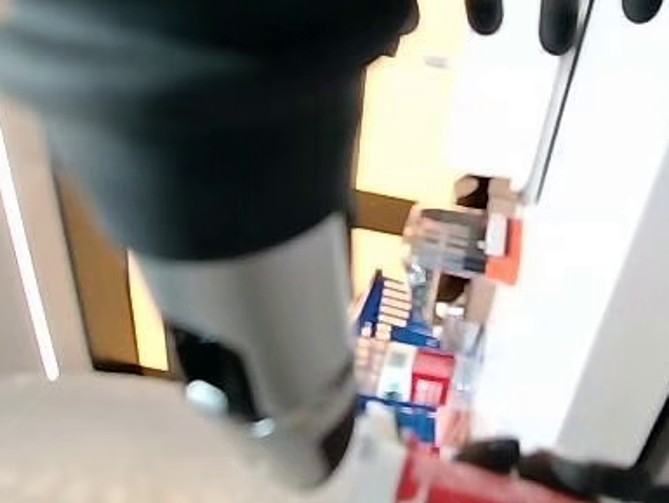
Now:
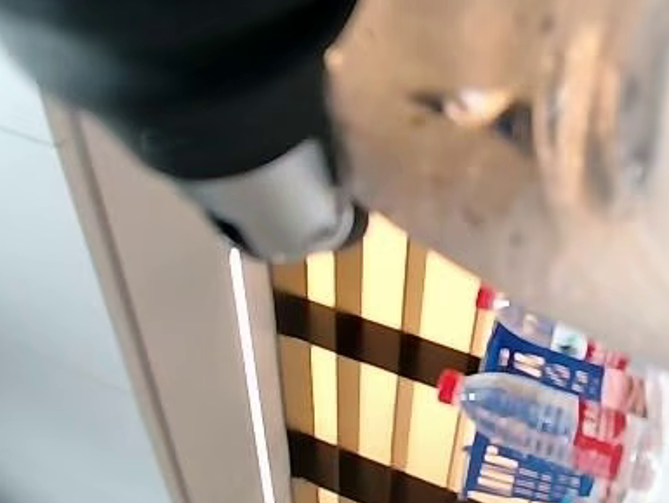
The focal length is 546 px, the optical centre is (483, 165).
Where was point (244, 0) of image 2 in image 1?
on the gripper
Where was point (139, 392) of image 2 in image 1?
out of view
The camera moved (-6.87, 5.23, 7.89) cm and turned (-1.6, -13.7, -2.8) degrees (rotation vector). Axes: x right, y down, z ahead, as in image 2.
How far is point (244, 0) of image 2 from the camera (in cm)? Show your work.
Same point in image 1: it moves with the camera, so can't triangulate
Depth by eye ≈ 5.4 cm
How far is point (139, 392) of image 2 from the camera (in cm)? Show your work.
Same point in image 1: out of view, so can't triangulate
Depth by eye ≈ 90.5 cm
